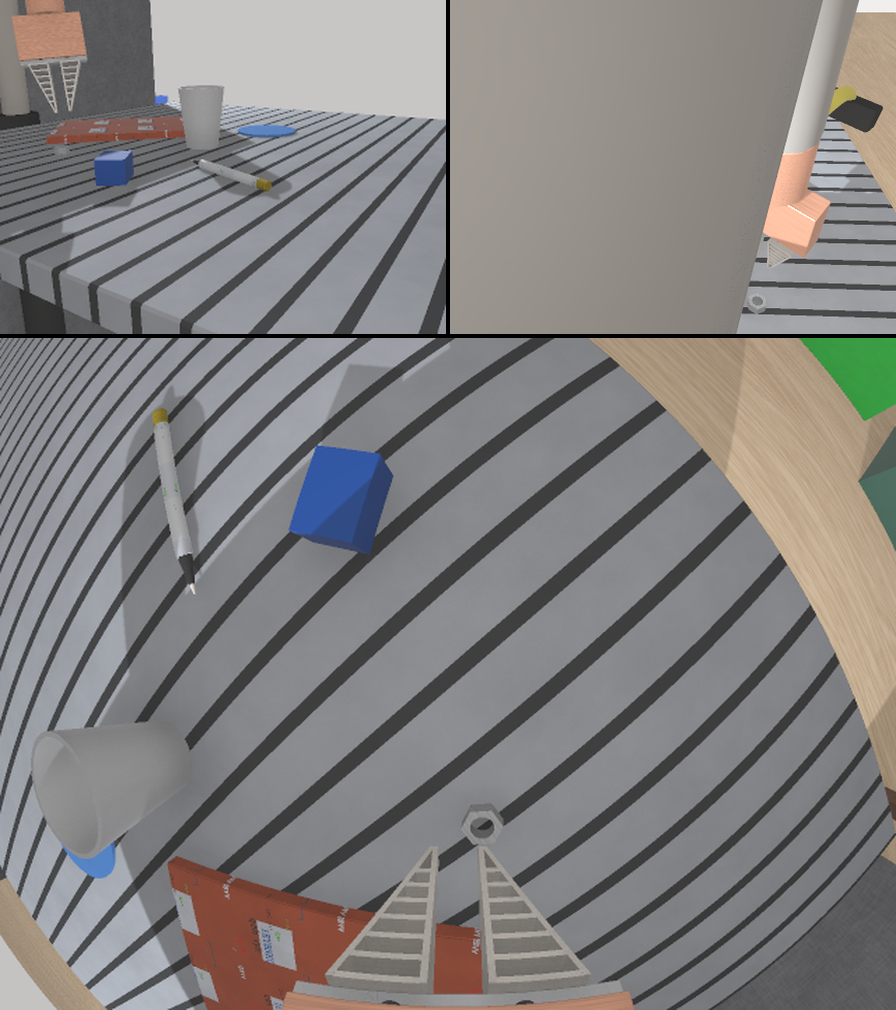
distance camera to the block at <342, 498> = 18.1 cm.
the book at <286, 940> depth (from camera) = 22.8 cm.
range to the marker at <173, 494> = 21.0 cm.
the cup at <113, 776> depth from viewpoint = 16.0 cm.
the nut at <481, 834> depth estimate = 21.5 cm.
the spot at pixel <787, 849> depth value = 20.3 cm.
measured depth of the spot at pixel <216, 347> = 20.9 cm.
